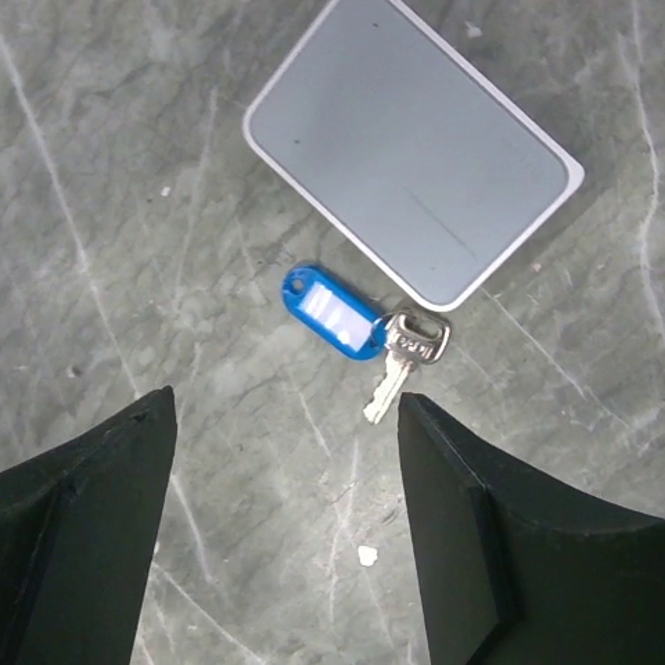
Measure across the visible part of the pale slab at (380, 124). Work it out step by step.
Real size ≈ 10.3 cm
Edge pixels: (295, 46), (516, 250)
Apparent size = √((516 - 295)² + (250 - 46)²) = 301 px
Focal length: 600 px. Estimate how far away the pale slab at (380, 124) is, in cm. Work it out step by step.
Distance from the camera = focal length × real size / apparent size = 600 × 10.3 / 301 = 20.5 cm
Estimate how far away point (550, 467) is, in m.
0.243
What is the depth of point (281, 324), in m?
0.255
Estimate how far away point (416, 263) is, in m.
0.214
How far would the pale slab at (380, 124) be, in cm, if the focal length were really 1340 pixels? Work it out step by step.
Distance from the camera = focal length × real size / apparent size = 1340 × 10.3 / 301 = 45.9 cm
